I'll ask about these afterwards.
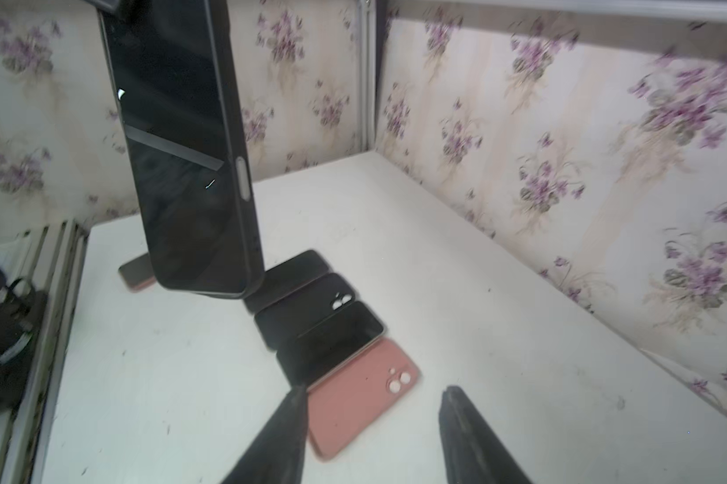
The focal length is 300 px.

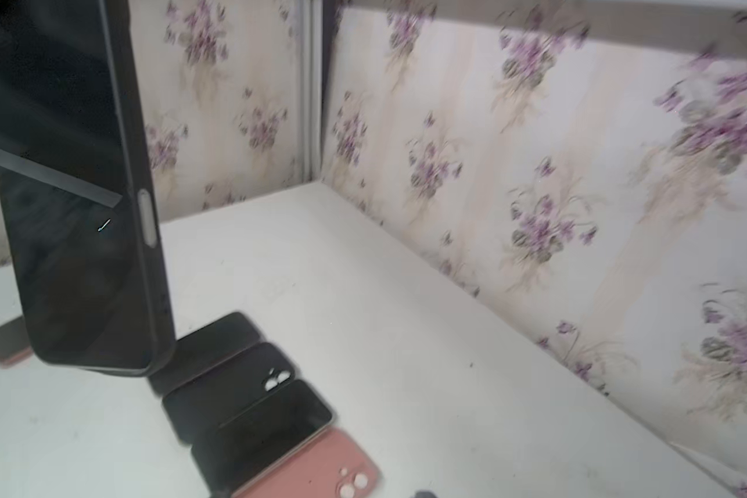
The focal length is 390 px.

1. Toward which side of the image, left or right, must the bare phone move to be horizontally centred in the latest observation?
Right.
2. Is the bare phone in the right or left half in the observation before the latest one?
Left.
